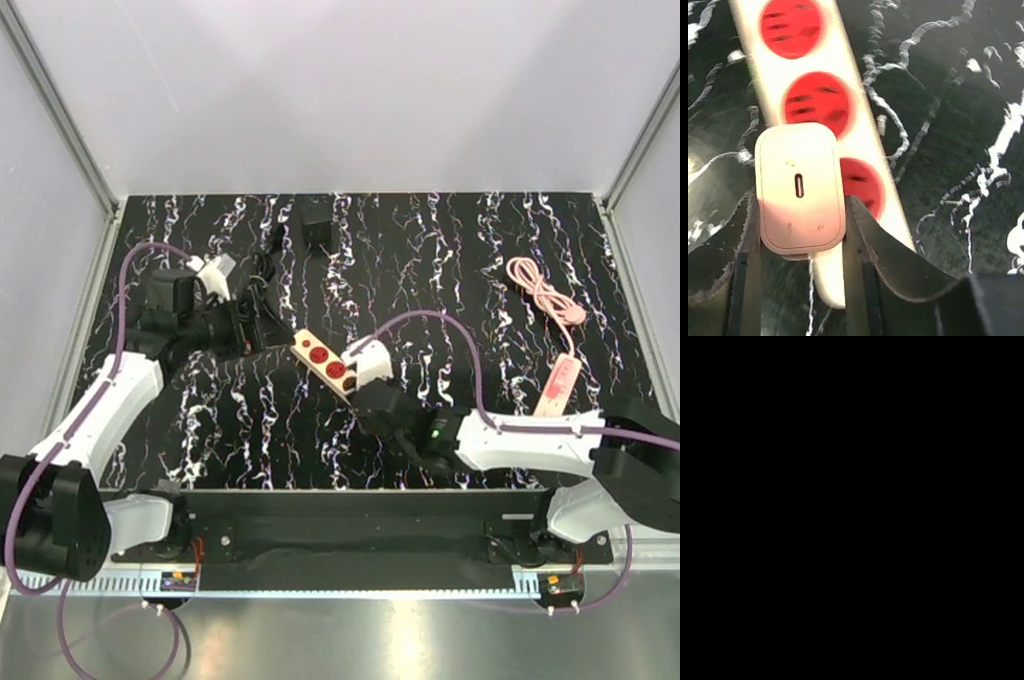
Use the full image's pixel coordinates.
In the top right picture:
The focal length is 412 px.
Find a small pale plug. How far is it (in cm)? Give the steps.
Location: (801, 171)
Edge pixels: (793, 124), (806, 254)
Apparent span = √((806 - 793)² + (254 - 124)²) = 131 px
Actual span ≈ 4.1 cm
Distance = focal length · actual span / apparent span = 412 · 4.1 / 131 = 12.9 cm
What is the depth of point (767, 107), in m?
0.230
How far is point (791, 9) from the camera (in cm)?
20.6
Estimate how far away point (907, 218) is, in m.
0.222
